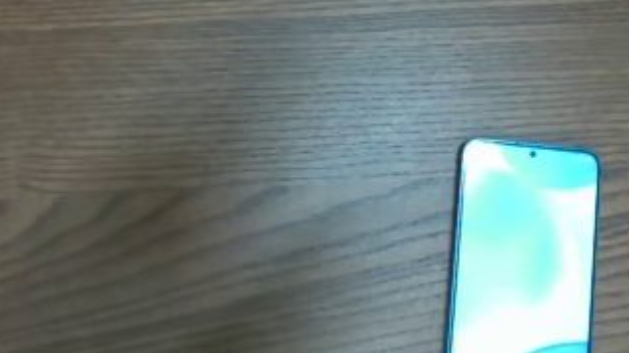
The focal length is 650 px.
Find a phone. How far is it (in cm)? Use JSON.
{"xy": [522, 282], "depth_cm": 34.1}
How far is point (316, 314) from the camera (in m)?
0.343
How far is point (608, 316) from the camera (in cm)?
34.9
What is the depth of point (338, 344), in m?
0.342
